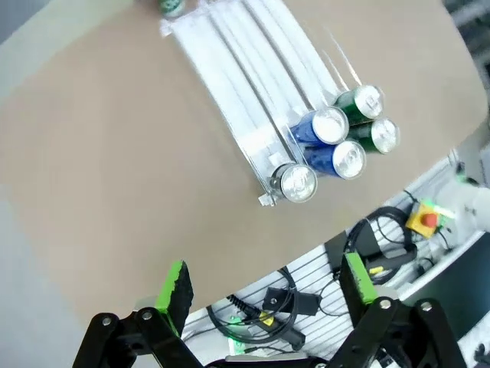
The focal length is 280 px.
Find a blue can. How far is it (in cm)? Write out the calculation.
Position in the image: (324, 126)
Edge pixels: (314, 110), (325, 144)
Apparent size = sqrt((325 - 314)**2 + (144 - 110)**2) = 36 px
Actual size ~ 4.7 cm
Distance = focal length * actual size / apparent size = 280 * 4.7 / 36 = 36.6 cm
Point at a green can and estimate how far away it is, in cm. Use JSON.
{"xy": [363, 103], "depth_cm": 35.4}
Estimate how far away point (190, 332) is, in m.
0.673
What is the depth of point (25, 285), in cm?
46.4
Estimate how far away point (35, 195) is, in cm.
44.7
